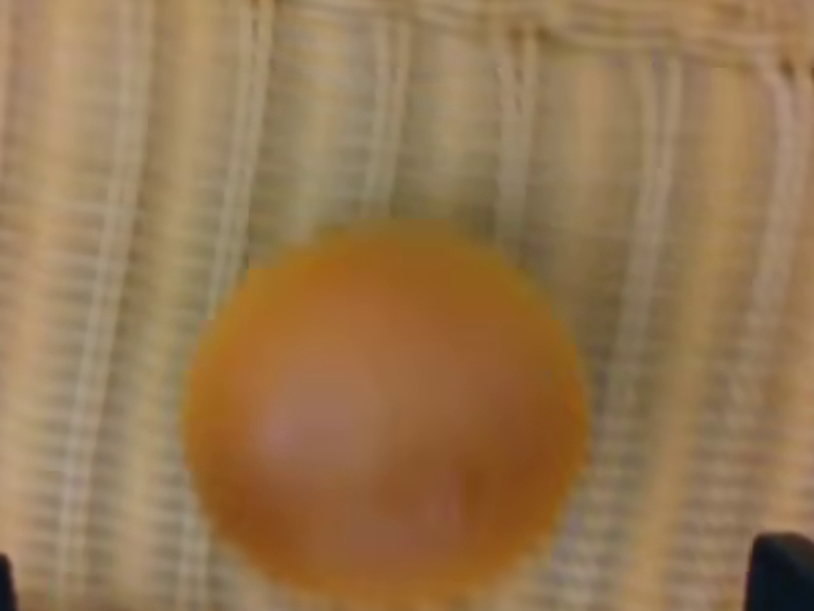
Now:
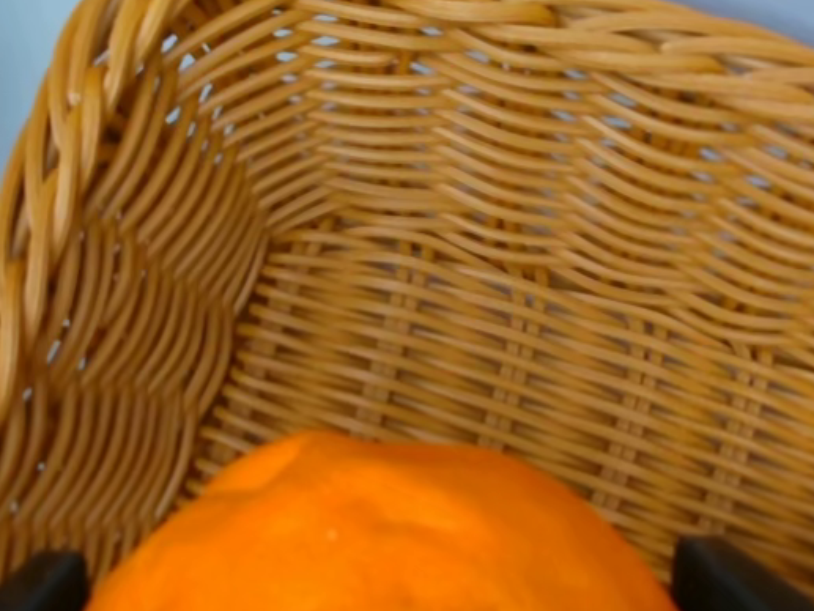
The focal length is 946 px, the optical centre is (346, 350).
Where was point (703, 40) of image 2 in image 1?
out of view
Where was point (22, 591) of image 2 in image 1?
on the gripper
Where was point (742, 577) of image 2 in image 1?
on the gripper
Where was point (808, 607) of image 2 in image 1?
on the gripper
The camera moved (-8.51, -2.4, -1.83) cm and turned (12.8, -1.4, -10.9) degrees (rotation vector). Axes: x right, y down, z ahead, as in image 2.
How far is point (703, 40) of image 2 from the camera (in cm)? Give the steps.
Same point in image 1: out of view, so can't triangulate
Depth ≈ 15.1 cm
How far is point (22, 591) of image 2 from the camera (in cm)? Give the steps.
Same point in image 1: it moves with the camera, so can't triangulate
Depth ≈ 11.2 cm
